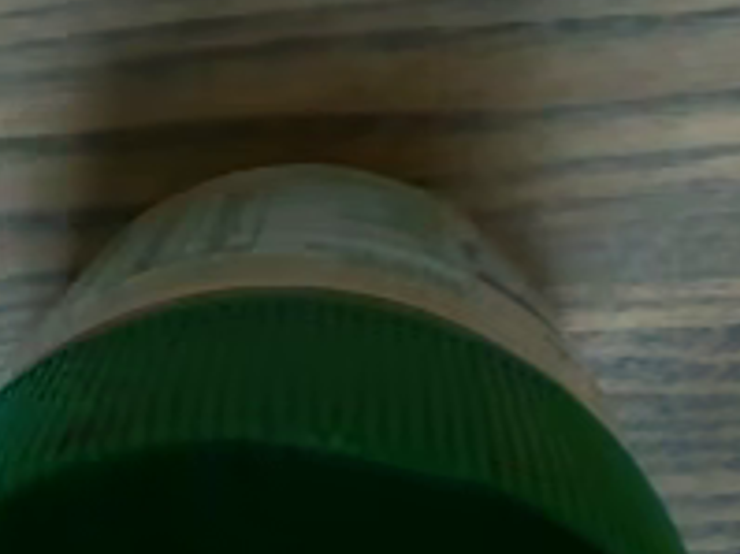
Between the point at (351,440) and the point at (87,94), which is at greater depth?
=> The point at (87,94).
Is the point at (481,139) at less than 8cm from the camera?
=> No.
Estimate how far from the lens the point at (719,552) is. (Unit: cm) Roughly is fine.
=> 16cm.
What depth does the camera see the point at (704,366) at? (Unit: cm) Roughly is fine.
=> 16cm.
